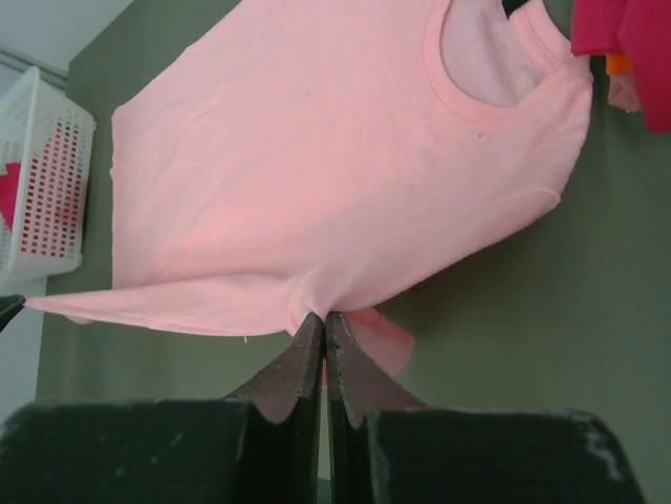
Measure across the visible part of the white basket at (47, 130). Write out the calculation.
True size ≈ 29.8 cm
Edges: (47, 85), (47, 275)
Size in the image = 275 − 85 = 190 px
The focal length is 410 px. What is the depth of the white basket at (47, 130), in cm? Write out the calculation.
Distance = focal length × true size ÷ size in the image = 410 × 29.8 ÷ 190 = 64.3 cm
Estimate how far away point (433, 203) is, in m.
0.31
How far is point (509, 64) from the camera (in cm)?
28.6
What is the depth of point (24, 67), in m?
0.83
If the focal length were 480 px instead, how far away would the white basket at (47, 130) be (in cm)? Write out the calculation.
Distance = focal length × true size ÷ size in the image = 480 × 29.8 ÷ 190 = 75.3 cm
